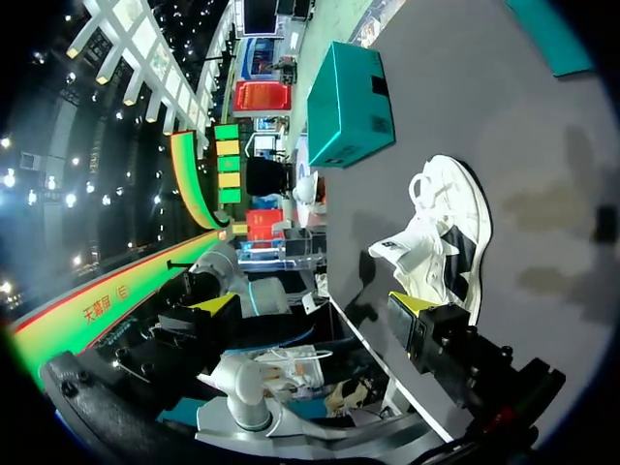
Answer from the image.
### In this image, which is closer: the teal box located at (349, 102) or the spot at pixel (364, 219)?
The teal box located at (349, 102).

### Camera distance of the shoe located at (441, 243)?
~8.5 in.

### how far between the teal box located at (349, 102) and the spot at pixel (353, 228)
~17.2 in.

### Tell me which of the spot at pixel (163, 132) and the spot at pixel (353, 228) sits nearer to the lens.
The spot at pixel (353, 228).

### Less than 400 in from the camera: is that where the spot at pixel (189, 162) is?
Yes.

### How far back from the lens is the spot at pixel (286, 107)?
~256.3 in.

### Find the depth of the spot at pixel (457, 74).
~8.2 in.

